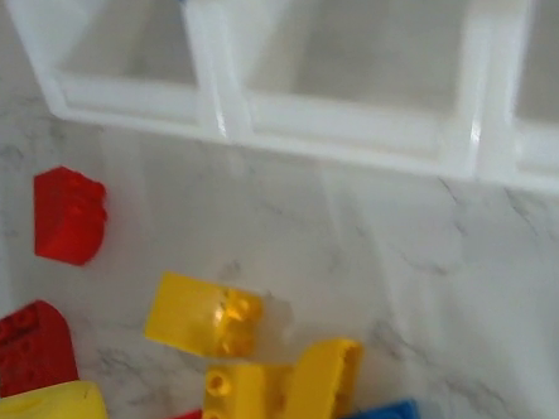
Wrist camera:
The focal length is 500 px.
If the curved lego at (x=326, y=370) is dragged toward the studs-up red brick at (x=67, y=200), which side of the curved lego at (x=326, y=370) leads, right or left?
(1) left
(2) right
-> (1) left
If the goal is to get the studs-up red brick at (x=67, y=200) farther from the photo's vertical midline, should I tap its left or right side?
(1) right
(2) left
-> (1) right
